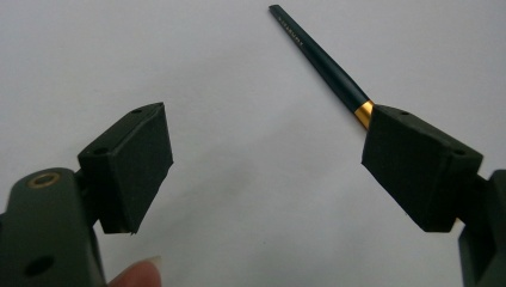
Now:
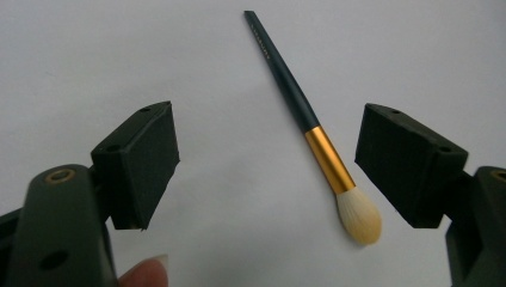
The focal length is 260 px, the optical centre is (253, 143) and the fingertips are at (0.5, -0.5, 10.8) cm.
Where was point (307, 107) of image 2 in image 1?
[351, 83]
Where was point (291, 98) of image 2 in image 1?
[333, 78]
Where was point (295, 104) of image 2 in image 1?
[337, 83]
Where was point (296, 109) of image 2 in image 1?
[340, 88]
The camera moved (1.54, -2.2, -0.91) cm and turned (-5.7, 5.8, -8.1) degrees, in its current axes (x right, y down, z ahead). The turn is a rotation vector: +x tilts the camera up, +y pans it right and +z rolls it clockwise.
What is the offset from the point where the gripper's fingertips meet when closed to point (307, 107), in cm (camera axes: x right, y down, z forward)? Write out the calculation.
Same point in image 1: (351, 83)
Lens distortion: small
With the camera's turn undone = (351, 83) rotated by (5.7, -5.8, 8.1) degrees = (333, 70)
Shift in y = 70 - 107 = -37 px
Pixels from centre = 70 - 143 = -73 px
Depth = (focal length × move down - pixels from centre × move ahead) / shift = (260 × (-2.2) - (-73) × (-0.91)) / (-37) = (-572 - 66.43) / (-37) = -638.43 / (-37) = 17.3 cm
Right of the camera = (x - centre x) × depth / focal length = (307 - 253) × 17.3 / 260 = 3.6 cm
Down from the camera = (y - centre y) × depth / focal length = (107 - 143) × 17.3 / 260 = -2.4 cm
From the fingertips = (right, down, depth) - fingertips = (3.6, -2.4, 17.3) - (0.5, -0.5, 10.8) = (3.1, -1.9, 6.5) cm
Between the fingers? no
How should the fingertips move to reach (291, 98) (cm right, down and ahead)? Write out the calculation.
Same point in image 1: (333, 78)
Lens distortion: small
With the camera's turn undone = (333, 78) rotated by (5.7, -5.8, 8.1) degrees = (317, 62)
Shift in y = 62 - 98 = -36 px
Pixels from centre = 62 - 143 = -81 px
Depth = (focal length × move down - pixels from centre × move ahead) / shift = (260 × (-2.2) - (-81) × (-0.91)) / (-36) = (-572 - 73.71) / (-36) = -645.71 / (-36) = 17.9 cm
Right of the camera = (x - centre x) × depth / focal length = (291 - 253) × 17.9 / 260 = 2.6 cm
Down from the camera = (y - centre y) × depth / focal length = (98 - 143) × 17.9 / 260 = -3.1 cm
From the fingertips = (right, down, depth) - fingertips = (2.6, -3.1, 17.9) - (0.5, -0.5, 10.8) = (2.1, -2.6, 7.1) cm
Between the fingers? no
